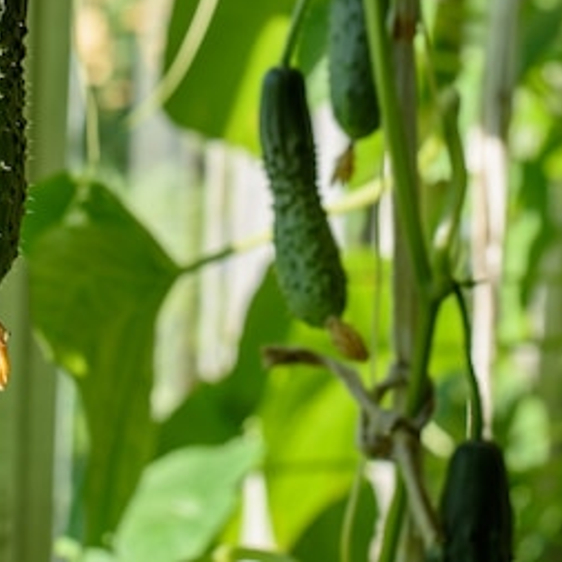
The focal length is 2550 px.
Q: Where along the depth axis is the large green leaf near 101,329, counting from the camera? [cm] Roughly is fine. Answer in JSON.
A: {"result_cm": 98}
